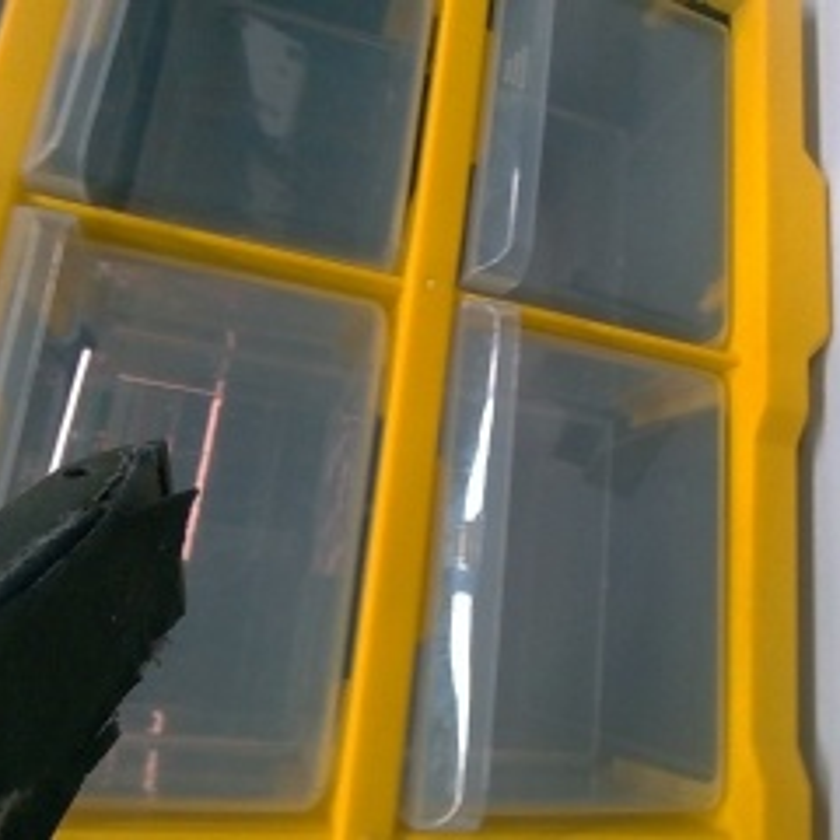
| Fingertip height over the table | 110 mm |
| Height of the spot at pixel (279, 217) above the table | 152 mm |
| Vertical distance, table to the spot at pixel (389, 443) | 120 mm |
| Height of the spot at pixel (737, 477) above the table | 25 mm |
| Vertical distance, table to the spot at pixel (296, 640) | 133 mm |
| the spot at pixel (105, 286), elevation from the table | 184 mm |
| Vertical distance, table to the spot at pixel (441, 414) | 109 mm |
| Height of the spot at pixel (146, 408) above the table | 172 mm |
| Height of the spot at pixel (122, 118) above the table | 188 mm |
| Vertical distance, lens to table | 157 mm |
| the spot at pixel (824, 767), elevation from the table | 0 mm |
